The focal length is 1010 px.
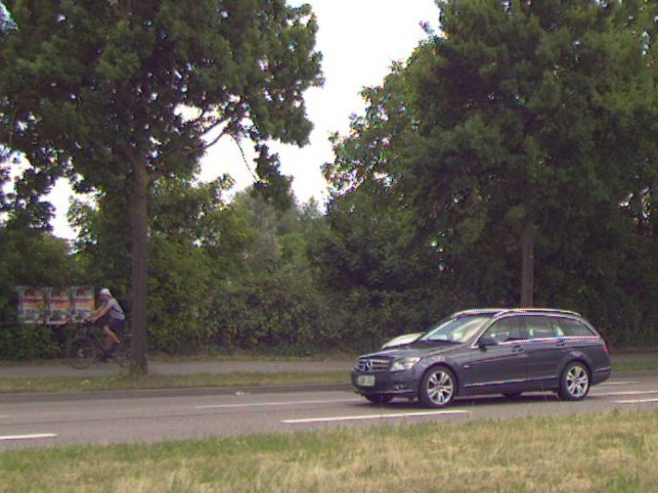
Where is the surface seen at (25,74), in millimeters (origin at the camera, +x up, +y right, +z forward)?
(2963, -5454, 18201)

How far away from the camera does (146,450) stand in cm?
781

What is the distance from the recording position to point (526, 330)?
16.2 m

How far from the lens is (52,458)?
7.40 meters

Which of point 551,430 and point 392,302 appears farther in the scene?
point 392,302

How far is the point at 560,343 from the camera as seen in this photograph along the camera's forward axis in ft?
53.5

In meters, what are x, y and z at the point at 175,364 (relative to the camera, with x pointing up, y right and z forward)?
(-2.54, -3.43, 22.40)

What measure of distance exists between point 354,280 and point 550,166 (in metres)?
7.01

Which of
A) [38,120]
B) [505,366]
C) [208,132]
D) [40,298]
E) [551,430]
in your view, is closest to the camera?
[551,430]

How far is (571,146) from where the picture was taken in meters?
23.9

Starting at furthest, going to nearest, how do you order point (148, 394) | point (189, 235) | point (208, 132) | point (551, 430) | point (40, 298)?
point (189, 235) → point (40, 298) → point (208, 132) → point (148, 394) → point (551, 430)

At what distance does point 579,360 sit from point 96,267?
1297 cm

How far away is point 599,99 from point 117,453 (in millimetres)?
18811

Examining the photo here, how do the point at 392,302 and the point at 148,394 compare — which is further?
the point at 392,302

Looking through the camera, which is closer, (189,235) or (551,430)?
(551,430)

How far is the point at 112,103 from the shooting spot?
22.0 m

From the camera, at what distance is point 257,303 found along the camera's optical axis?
1070 inches

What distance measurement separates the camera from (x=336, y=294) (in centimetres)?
3115

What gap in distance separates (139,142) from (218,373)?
14.9 ft

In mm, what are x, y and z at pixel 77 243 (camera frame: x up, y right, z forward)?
(54, -6479, 25944)

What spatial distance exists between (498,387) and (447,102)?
31.6 ft

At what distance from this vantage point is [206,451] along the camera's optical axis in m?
7.68

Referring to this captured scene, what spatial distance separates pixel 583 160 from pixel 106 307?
11640mm
